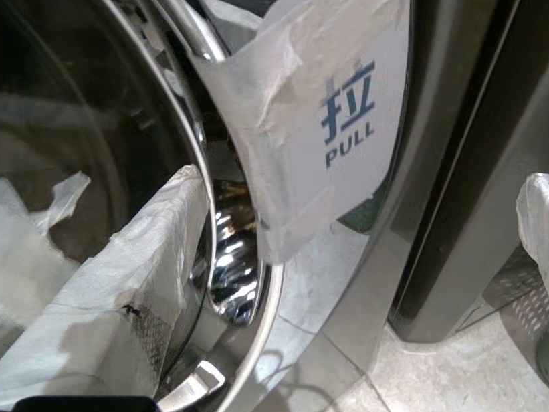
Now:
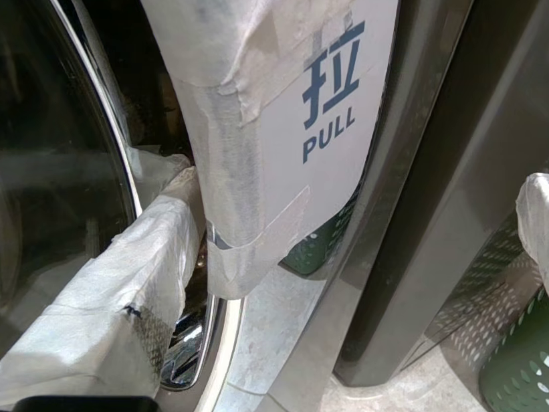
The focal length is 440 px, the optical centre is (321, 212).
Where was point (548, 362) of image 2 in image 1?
out of view
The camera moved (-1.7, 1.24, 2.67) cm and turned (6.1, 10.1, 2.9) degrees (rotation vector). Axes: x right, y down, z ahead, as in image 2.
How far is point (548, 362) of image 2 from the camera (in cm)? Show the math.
In image 1: out of view, so can't triangulate
Depth: about 40.8 cm
